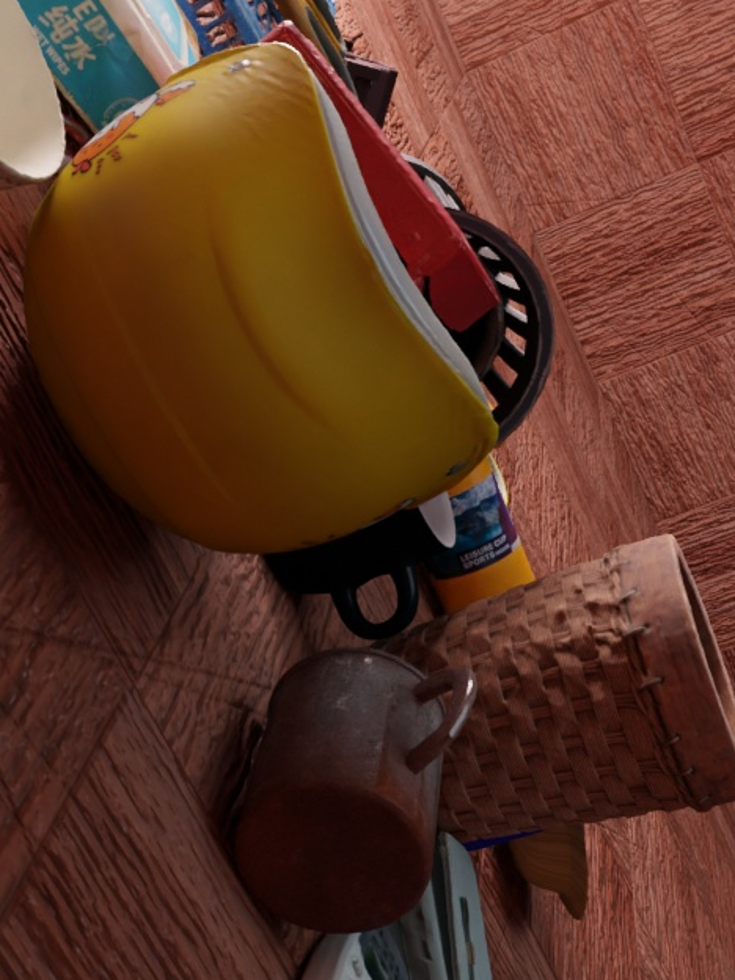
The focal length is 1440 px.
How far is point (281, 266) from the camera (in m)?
0.55
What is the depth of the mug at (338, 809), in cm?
66.1
